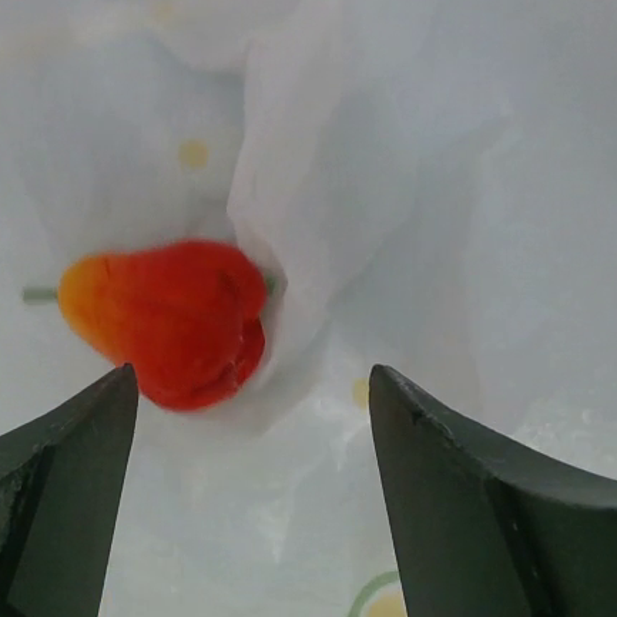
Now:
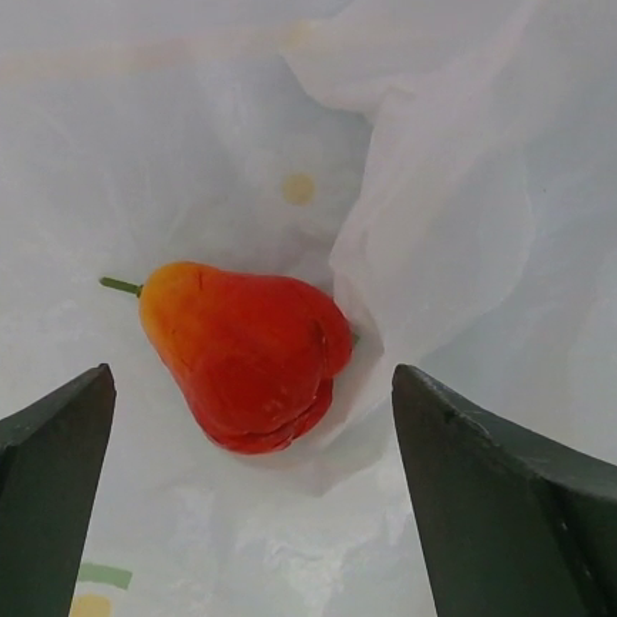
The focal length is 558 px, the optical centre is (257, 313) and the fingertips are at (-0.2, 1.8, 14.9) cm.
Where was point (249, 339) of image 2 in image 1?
[169, 306]
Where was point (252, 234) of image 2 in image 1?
[158, 202]
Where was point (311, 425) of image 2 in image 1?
[250, 370]
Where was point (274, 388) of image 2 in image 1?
[201, 344]
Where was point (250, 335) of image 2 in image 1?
[168, 302]
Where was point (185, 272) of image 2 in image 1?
[93, 266]
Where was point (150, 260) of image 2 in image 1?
[67, 245]
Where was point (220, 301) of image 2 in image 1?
[131, 281]
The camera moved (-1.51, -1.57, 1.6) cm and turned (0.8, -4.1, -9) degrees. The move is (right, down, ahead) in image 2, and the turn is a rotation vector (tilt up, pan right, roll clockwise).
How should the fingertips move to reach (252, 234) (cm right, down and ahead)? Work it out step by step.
In image 1: (158, 202)
Lens distortion: small
With the camera's turn undone = (158, 202) rotated by (-0.8, 4.1, 9) degrees = (216, 200)
Disparity in x = 216 - 252 = -36 px
Pixels from centre = 216 - 257 = -41 px
Depth = (focal length × move right - pixels from centre × move ahead) / disparity = (558 × (-1.51) - (-41) × 1.6) / (-36) = (-842.58 - (-65.6)) / (-36) = -776.98 / (-36) = 21.6 cm
Right of the camera = (x - centre x) × depth / focal length = (252 - 257) × 21.6 / 558 = -0.2 cm
Down from the camera = (y - centre y) × depth / focal length = (234 - 313) × 21.6 / 558 = -3.1 cm
From the fingertips = (right, down, depth) - fingertips = (-0.2, -3.1, 21.6) - (-0.2, 1.8, 14.9) = (0.0, -4.9, 6.7) cm
Would closing now pinch that exact spot? no
